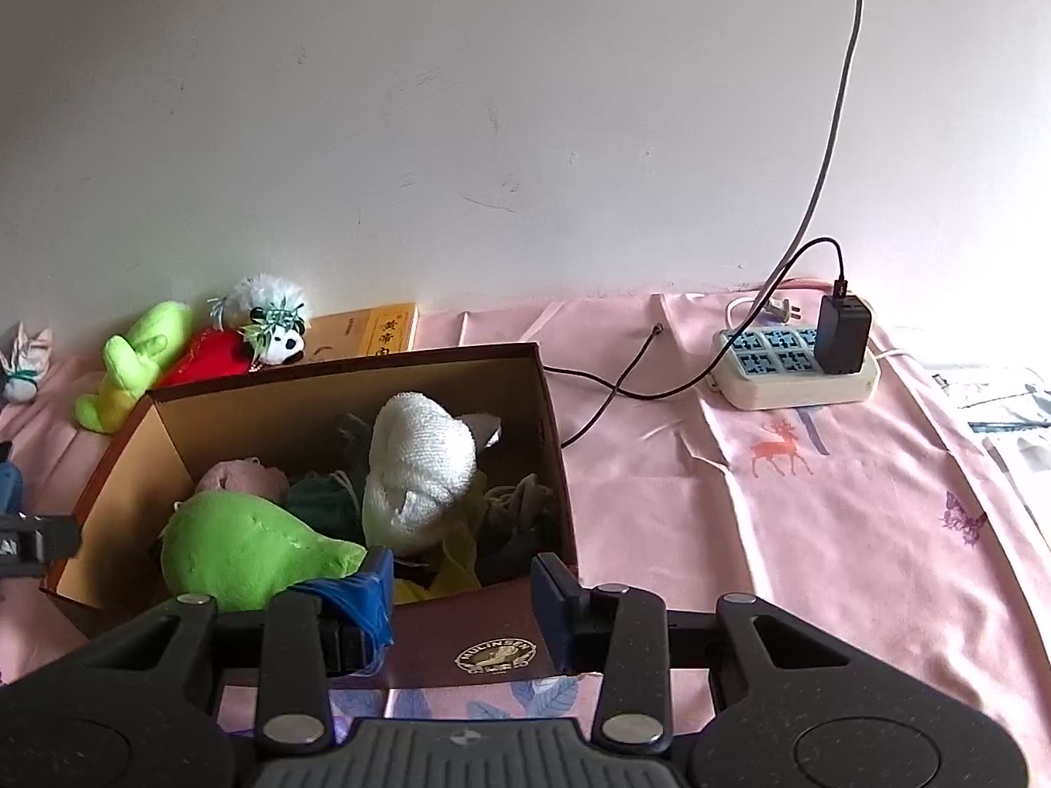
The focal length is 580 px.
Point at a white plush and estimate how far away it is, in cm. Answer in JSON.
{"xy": [422, 452], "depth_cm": 32.3}
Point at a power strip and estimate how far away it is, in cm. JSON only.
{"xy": [771, 368], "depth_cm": 47.6}
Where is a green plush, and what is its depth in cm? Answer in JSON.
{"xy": [228, 546], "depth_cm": 28.2}
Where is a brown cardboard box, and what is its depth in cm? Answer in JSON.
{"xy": [276, 414], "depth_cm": 44.2}
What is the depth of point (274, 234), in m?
0.619
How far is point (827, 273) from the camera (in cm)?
63.2
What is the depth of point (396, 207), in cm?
60.3
